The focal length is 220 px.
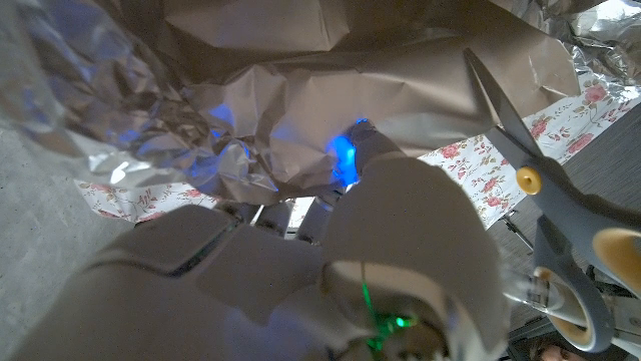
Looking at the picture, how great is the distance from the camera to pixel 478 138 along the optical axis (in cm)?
79.2

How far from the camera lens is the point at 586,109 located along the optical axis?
29.84 inches

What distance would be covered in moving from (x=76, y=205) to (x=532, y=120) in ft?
5.709

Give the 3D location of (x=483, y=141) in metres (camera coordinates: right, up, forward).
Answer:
(0.573, 0.154, 0.805)

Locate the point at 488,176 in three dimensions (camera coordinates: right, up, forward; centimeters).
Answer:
(68.5, 4.3, 93.2)

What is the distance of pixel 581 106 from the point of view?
29.65 inches

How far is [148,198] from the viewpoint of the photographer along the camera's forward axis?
74.0 centimetres

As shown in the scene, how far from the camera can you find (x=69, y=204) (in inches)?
33.23

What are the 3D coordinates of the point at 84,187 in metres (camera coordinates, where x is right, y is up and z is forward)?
(-0.740, 0.003, 0.685)

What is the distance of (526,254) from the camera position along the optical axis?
5.666 ft

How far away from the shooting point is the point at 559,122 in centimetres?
79.2

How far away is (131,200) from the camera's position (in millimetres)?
760

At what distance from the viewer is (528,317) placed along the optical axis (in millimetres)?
1633
